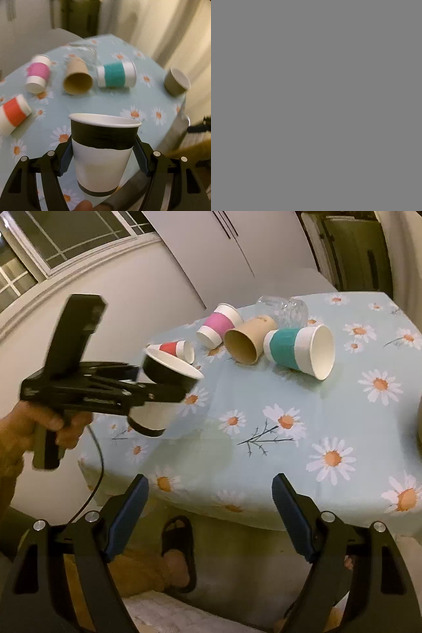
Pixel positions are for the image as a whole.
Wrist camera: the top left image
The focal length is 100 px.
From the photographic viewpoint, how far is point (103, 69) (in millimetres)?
220

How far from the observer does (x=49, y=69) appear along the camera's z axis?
231mm

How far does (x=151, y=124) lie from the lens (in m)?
0.229

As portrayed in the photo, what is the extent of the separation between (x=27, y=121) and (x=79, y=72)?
0.561 ft

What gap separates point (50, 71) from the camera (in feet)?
0.875

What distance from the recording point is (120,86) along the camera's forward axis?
24.6 cm

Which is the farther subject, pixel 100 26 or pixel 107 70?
pixel 100 26

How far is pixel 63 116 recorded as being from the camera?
0.208m

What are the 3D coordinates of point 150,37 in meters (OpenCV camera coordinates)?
(0.379, -0.570, 0.638)

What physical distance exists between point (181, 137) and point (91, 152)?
89.3 cm

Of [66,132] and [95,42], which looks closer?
[66,132]

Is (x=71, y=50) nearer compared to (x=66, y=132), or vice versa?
(x=66, y=132)

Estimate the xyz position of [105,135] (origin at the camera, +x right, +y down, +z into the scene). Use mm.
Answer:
(0, 21, 69)

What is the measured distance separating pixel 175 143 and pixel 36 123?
0.914 metres

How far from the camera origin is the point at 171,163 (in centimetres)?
6.0

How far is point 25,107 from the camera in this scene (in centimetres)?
16.2

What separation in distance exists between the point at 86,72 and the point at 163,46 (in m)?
0.715
